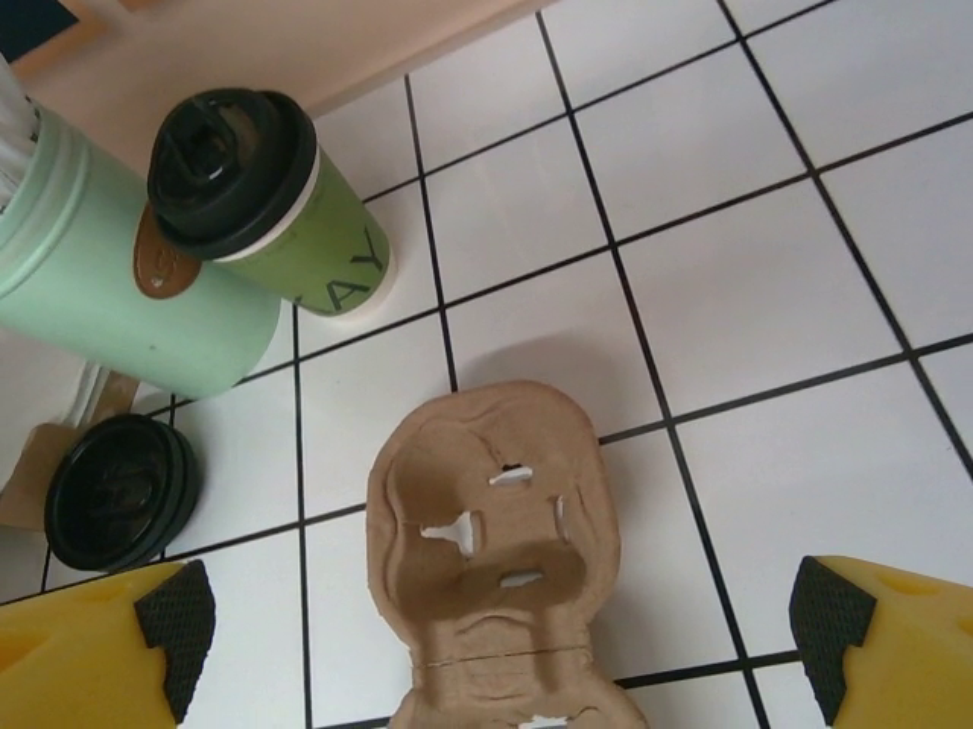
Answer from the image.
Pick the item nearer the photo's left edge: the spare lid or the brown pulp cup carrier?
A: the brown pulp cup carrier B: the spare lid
B: the spare lid

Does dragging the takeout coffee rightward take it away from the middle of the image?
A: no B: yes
A: no

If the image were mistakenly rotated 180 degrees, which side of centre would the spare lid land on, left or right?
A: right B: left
A: right

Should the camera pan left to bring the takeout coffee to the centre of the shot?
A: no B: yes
B: yes

